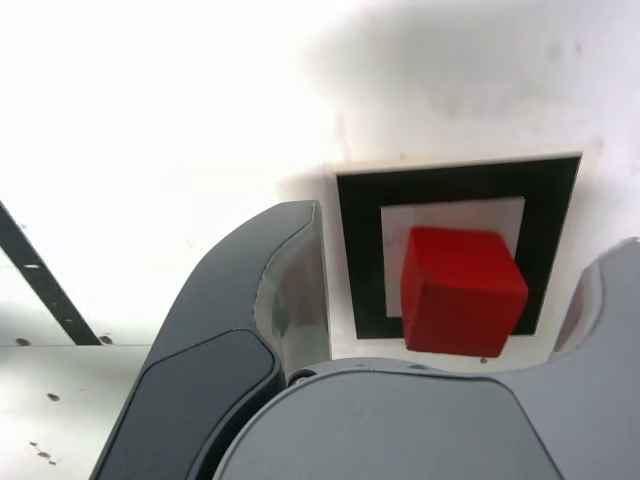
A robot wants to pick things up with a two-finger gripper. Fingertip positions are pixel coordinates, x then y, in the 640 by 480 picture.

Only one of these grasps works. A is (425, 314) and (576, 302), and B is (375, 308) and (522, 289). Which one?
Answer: B

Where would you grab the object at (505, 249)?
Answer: [[395, 329], [544, 225]]

